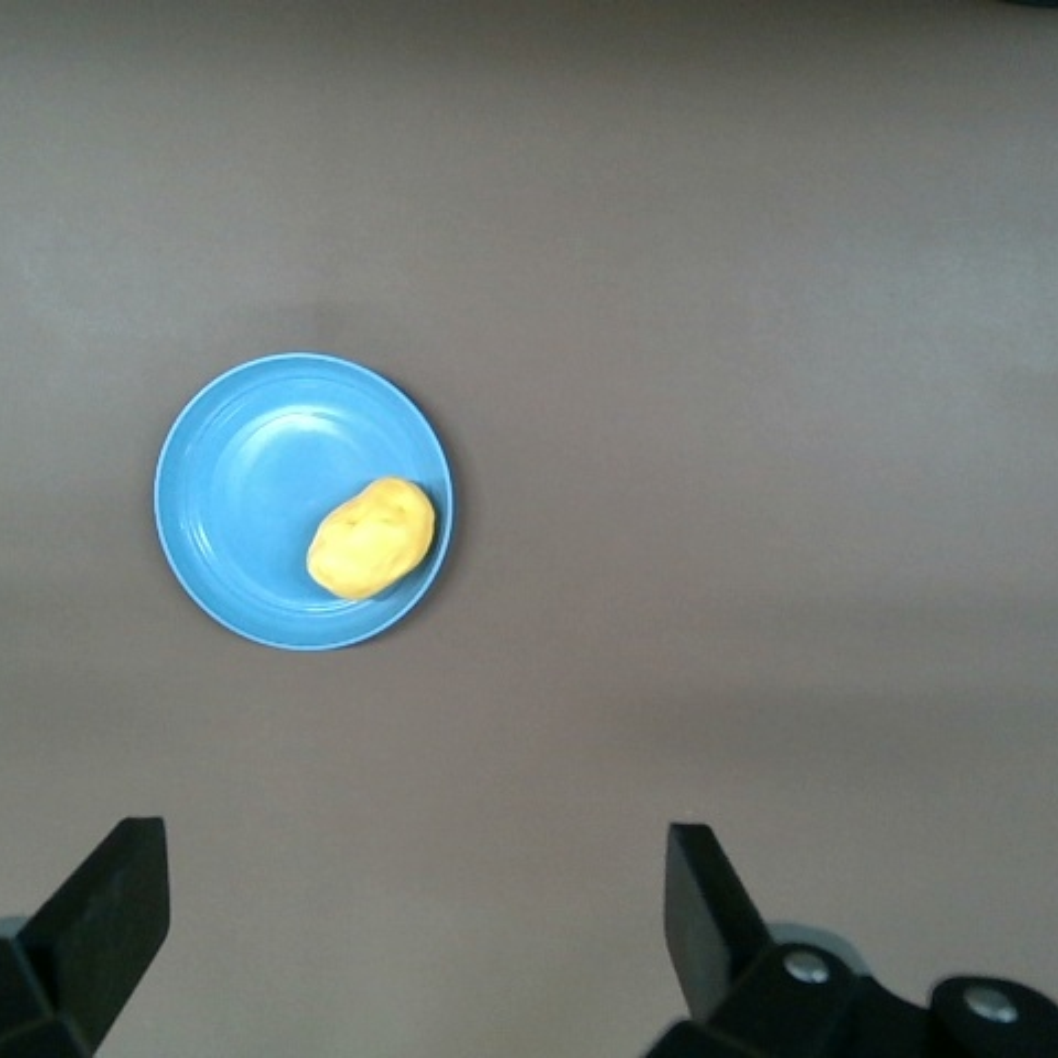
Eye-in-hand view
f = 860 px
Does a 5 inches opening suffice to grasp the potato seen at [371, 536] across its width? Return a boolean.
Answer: true
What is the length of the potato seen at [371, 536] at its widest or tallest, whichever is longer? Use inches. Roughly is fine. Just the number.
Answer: 3
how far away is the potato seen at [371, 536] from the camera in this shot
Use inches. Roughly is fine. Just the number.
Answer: 21
